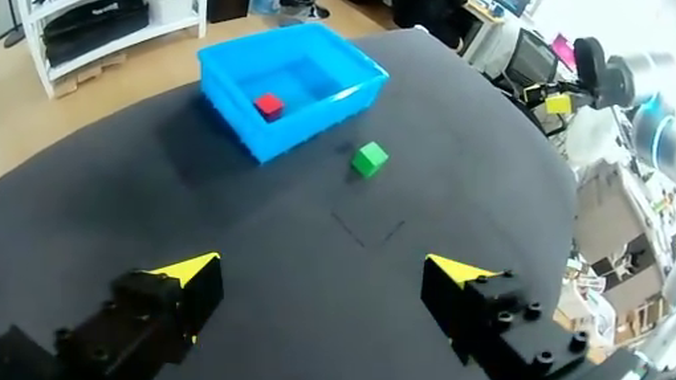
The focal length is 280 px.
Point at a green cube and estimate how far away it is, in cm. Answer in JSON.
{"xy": [369, 158], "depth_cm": 34.1}
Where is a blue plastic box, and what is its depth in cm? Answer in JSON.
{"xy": [325, 81], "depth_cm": 45.6}
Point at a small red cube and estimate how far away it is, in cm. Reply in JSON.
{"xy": [269, 105], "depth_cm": 34.6}
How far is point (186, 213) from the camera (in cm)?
26.7
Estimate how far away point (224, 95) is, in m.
0.318
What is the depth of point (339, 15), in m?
2.333
